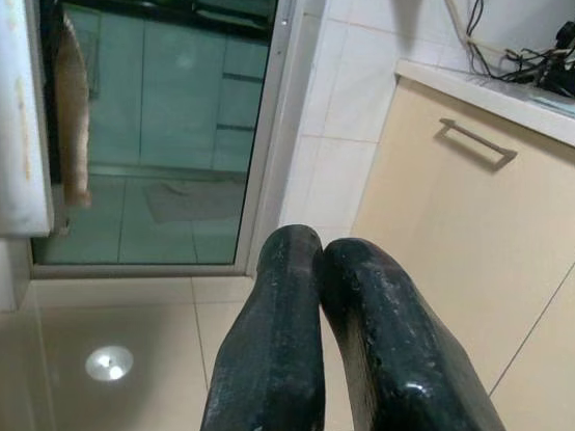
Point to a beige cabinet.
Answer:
[480, 232]

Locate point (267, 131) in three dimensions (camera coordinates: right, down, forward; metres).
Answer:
(-0.053, -0.220, 1.107)

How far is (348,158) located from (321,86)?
20.9cm

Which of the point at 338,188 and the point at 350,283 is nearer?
the point at 350,283

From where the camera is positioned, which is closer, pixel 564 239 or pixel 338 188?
pixel 564 239

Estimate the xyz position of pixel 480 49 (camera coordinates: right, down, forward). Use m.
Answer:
(0.458, -0.395, 0.992)

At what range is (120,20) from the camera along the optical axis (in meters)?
0.985

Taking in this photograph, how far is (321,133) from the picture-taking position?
1060mm

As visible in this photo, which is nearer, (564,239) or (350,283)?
(350,283)

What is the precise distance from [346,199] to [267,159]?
250 millimetres

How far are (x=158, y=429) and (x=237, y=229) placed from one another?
0.617 meters

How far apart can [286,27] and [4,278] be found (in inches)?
36.31

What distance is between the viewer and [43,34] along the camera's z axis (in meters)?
0.283

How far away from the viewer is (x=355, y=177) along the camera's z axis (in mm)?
1150

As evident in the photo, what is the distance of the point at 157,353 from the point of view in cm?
98.4

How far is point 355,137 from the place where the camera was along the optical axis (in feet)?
3.569

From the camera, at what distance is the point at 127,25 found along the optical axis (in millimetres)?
994

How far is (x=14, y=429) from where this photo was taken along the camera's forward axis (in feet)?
2.700
